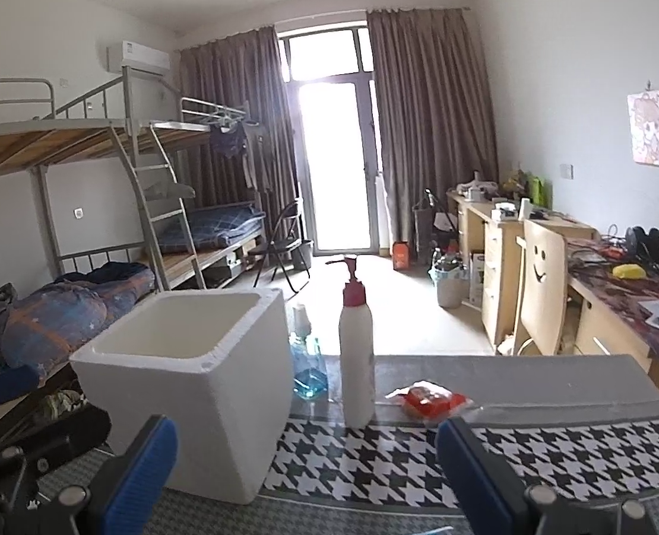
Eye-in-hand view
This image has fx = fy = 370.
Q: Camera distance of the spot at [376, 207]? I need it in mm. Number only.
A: 3939
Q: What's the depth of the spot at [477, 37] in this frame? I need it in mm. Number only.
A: 3064
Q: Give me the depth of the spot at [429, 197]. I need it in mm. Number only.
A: 3218
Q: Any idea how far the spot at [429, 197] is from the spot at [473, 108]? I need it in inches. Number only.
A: 45.8
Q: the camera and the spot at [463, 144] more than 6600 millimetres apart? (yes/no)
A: No.
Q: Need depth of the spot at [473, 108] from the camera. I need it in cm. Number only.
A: 329.6
